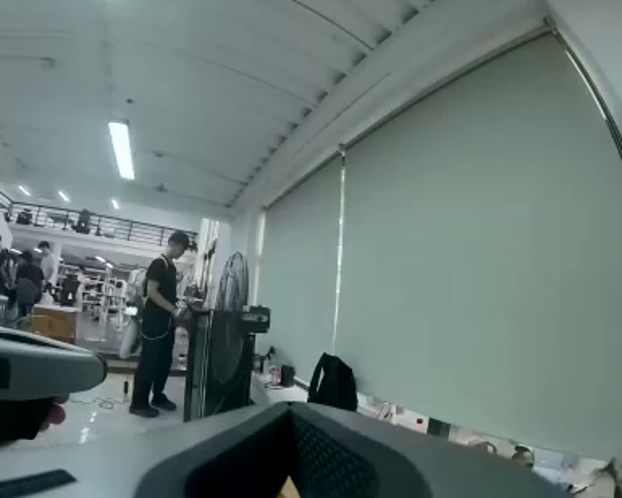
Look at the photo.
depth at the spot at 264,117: 2.340 m.
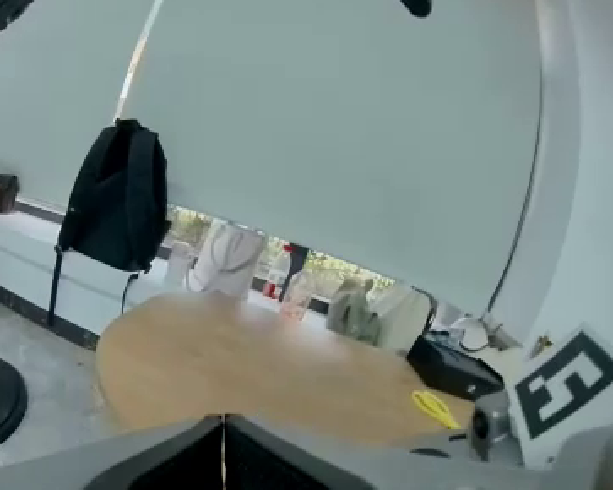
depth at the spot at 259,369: 0.365 m.
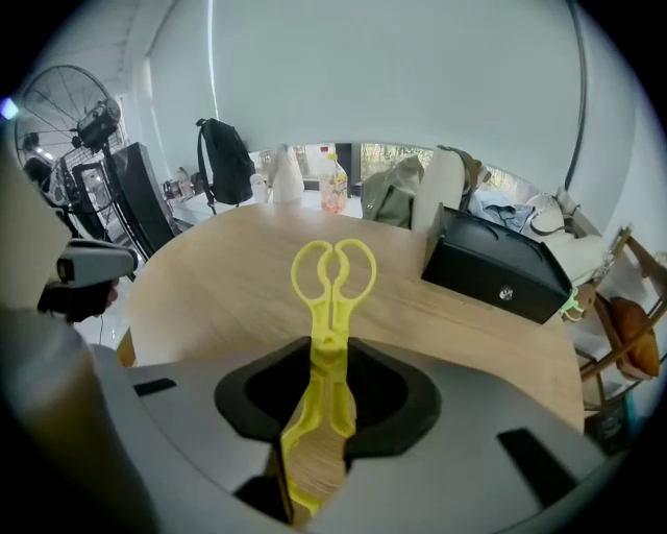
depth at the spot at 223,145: 0.552 m.
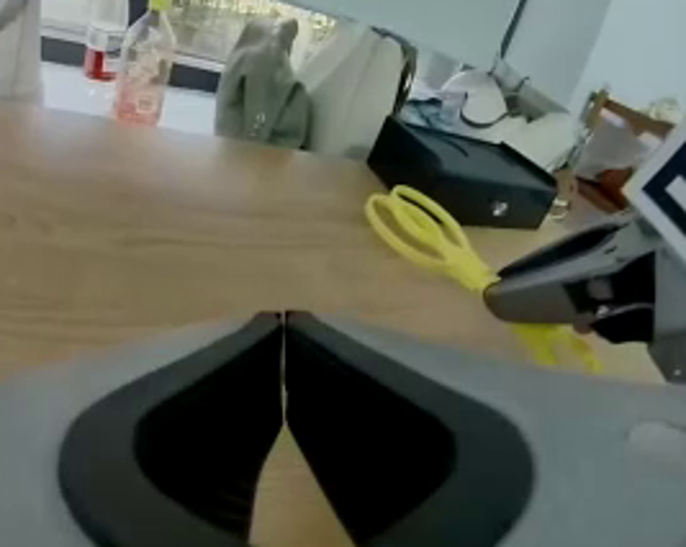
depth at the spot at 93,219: 0.268 m.
